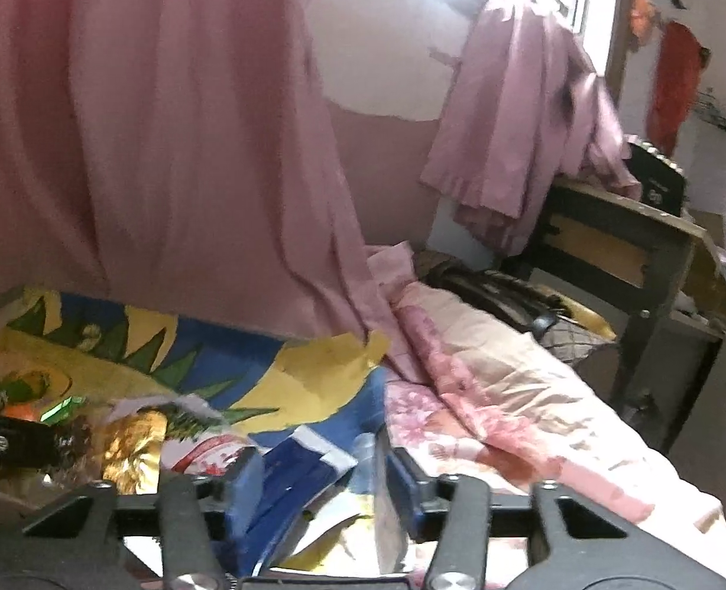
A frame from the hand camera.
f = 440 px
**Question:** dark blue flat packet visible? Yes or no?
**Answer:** Yes.

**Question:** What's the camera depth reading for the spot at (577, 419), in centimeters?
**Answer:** 33.8

